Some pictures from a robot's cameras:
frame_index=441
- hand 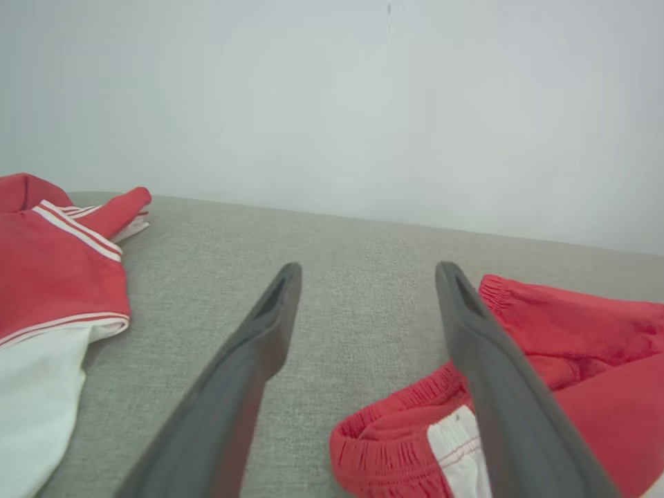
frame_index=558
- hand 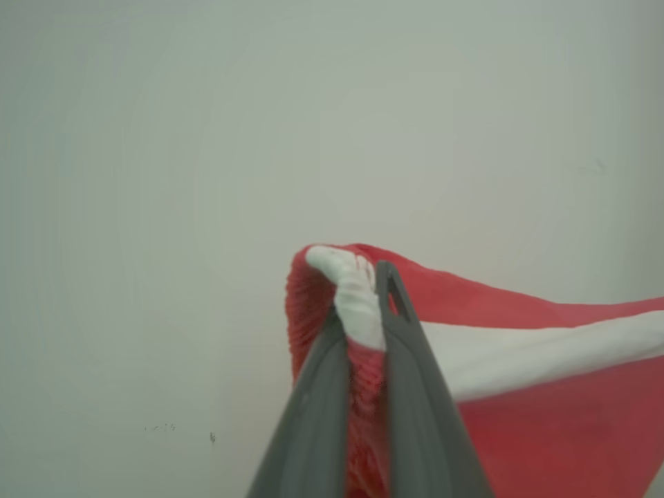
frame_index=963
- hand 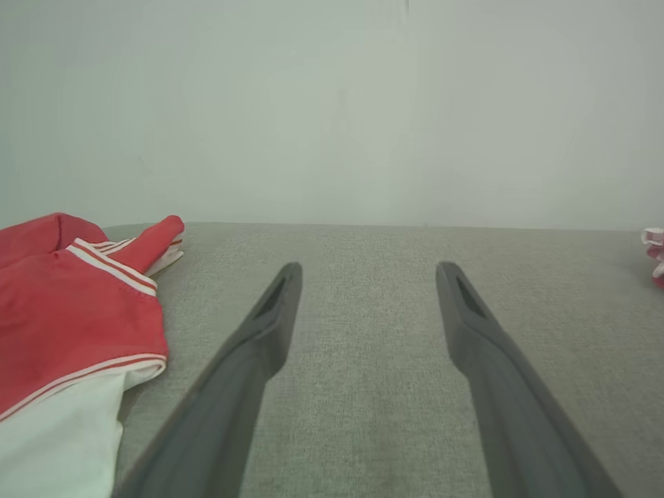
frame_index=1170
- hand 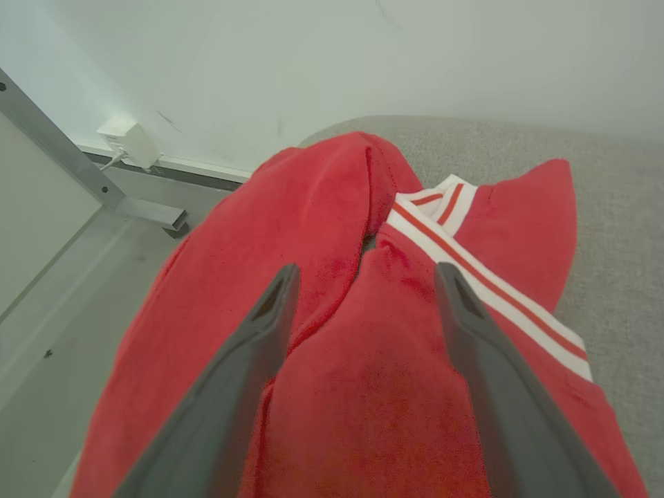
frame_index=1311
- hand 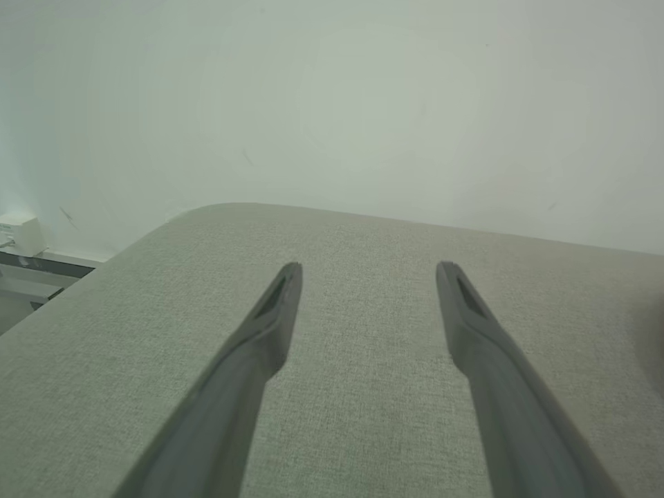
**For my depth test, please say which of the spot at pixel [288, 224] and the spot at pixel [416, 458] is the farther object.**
spot at pixel [288, 224]

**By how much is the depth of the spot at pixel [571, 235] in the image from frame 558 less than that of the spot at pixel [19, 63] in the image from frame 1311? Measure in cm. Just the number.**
25.4

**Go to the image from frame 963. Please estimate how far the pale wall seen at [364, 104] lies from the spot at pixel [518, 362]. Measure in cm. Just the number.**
48.2

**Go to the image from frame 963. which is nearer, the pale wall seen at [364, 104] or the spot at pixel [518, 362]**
spot at pixel [518, 362]

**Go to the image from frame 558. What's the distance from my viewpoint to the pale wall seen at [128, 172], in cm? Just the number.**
25.6

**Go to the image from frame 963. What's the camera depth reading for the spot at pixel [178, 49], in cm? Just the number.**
47.9

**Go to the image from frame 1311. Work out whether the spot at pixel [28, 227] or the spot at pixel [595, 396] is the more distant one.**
spot at pixel [28, 227]

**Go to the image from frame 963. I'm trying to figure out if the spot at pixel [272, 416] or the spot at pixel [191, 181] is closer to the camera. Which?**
spot at pixel [272, 416]

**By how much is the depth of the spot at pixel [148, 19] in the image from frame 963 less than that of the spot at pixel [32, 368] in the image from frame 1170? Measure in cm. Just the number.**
15.6

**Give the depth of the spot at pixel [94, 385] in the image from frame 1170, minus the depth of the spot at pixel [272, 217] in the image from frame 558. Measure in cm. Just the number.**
28.4

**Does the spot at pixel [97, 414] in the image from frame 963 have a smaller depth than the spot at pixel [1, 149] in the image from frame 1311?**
Yep

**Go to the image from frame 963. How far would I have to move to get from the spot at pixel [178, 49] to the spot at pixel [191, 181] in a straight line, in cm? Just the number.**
18.4

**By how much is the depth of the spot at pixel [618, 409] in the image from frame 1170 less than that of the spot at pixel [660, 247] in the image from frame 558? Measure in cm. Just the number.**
39.6

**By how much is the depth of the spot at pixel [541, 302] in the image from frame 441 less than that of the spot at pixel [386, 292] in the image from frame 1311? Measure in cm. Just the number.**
8.7

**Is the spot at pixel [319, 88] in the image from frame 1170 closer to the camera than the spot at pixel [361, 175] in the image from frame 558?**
Nope

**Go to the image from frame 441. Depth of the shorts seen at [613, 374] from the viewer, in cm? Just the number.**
18.3

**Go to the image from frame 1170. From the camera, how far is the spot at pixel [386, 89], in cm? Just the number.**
40.6

